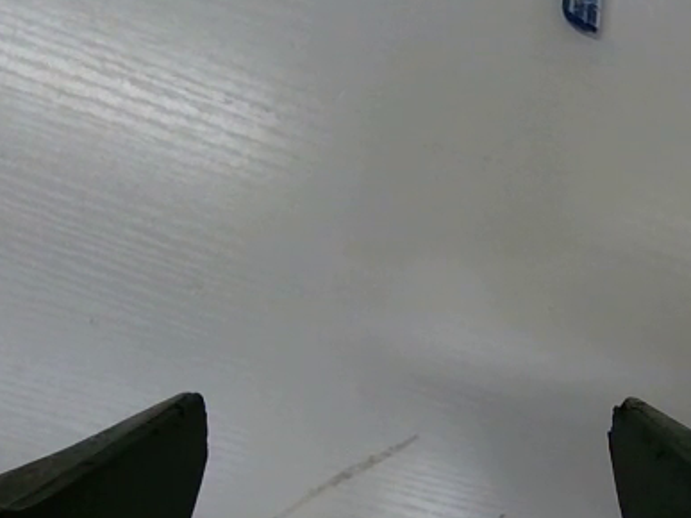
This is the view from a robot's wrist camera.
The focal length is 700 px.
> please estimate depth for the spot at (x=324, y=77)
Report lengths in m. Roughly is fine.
0.25 meters
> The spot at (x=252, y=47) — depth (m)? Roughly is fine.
0.25 meters
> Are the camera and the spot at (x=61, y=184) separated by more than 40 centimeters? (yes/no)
No
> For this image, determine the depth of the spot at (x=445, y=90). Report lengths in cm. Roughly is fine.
24 centimeters
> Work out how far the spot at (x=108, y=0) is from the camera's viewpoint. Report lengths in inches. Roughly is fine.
10 inches
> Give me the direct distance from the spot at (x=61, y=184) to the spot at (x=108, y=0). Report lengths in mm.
63 millimeters
